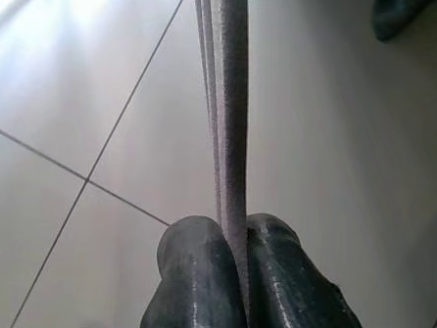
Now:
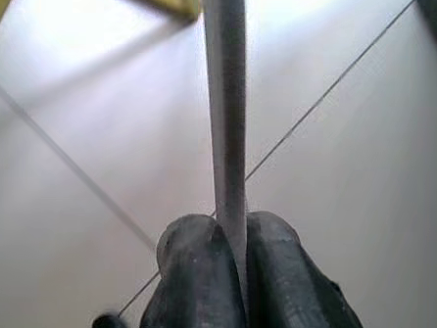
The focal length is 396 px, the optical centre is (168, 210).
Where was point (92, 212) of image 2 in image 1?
[6, 160]
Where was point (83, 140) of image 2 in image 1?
out of view
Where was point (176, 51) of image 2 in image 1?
[52, 0]
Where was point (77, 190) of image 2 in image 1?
out of view
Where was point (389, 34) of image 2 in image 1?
out of view
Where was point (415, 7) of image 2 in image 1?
out of view
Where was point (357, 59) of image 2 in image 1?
out of view
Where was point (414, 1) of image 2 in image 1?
out of view
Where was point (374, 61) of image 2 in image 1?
out of view
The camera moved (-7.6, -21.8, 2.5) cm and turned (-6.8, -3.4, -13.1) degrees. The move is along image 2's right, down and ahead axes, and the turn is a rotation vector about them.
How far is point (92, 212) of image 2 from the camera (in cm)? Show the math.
Match in image 1: (6, 160)
Lens distortion: small
Without the rotation = (6, 160) rotated by (6.8, 3.4, 13.1) degrees = (49, 80)
Shift in y = 80 - 212 = -132 px
Pixels from centre = 80 - 210 = -130 px
Depth = (focal length · move down - pixels from centre · move ahead) / shift = (396 · (-21.8) - (-130) · 2.5) / (-132) = (-8632.8 - (-325)) / (-132) = -8307.8 / (-132) = 62.9 cm
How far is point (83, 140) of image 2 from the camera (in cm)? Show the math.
Match in image 1: out of view, so can't triangulate
Depth by eye ≈ 62.7 cm
